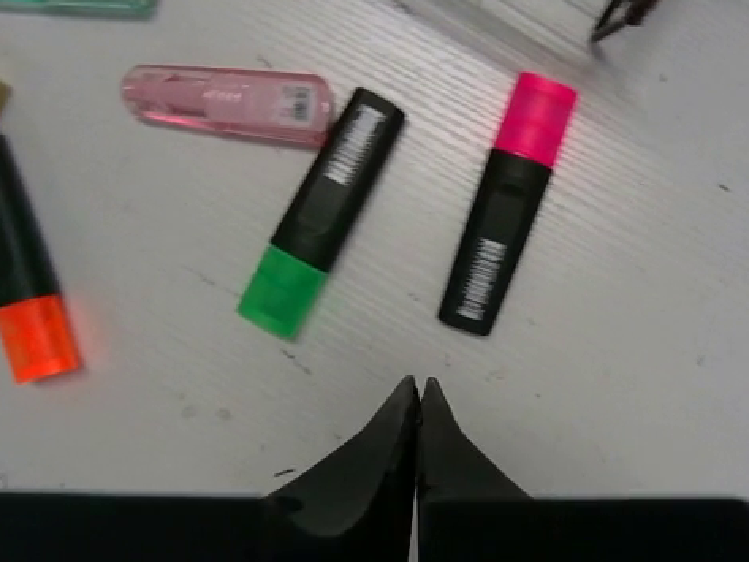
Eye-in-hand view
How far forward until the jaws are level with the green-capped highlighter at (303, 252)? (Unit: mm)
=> Approximately 96 millimeters
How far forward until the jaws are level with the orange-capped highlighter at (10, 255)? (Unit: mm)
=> Approximately 97 millimeters
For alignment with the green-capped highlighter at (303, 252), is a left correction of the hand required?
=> Yep
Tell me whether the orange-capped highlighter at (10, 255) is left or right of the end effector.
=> Left
